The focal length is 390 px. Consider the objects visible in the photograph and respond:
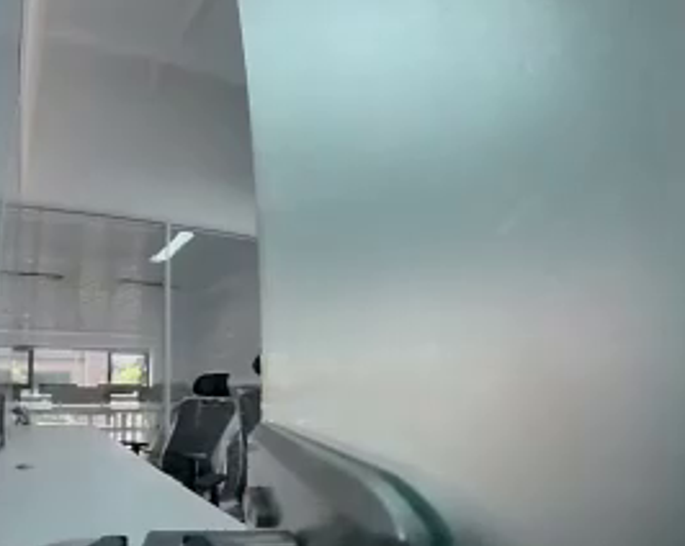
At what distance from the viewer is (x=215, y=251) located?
3.533 m

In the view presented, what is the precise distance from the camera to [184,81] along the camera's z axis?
344.1cm

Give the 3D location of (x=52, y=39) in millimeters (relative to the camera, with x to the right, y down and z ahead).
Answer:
(-2048, -2034, 2411)

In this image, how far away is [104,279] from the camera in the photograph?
9.403ft

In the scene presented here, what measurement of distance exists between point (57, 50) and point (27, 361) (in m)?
2.688

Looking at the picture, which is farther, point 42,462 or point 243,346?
point 243,346

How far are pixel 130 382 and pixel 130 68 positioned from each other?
283.8cm

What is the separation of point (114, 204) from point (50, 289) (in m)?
0.933

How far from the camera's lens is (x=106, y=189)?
2951mm

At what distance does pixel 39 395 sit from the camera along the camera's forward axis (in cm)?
236.7

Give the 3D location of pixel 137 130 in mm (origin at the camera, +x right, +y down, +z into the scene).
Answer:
(-1727, -1388, 3212)

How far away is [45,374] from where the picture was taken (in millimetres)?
2431

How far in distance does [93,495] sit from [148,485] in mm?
196

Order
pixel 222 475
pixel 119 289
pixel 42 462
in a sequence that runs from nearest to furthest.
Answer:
1. pixel 42 462
2. pixel 222 475
3. pixel 119 289

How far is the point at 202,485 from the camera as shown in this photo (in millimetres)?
2022

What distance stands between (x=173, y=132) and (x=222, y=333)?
6.408 feet

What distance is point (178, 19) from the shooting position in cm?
276.0

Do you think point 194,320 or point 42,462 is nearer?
point 42,462

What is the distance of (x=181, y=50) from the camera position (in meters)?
3.067

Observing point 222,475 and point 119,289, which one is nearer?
point 222,475

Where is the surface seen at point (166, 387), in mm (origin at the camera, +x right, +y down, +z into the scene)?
(-1399, 933, 2889)

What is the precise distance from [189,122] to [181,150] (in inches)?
12.80

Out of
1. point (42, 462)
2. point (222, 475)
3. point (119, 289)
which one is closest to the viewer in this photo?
point (42, 462)
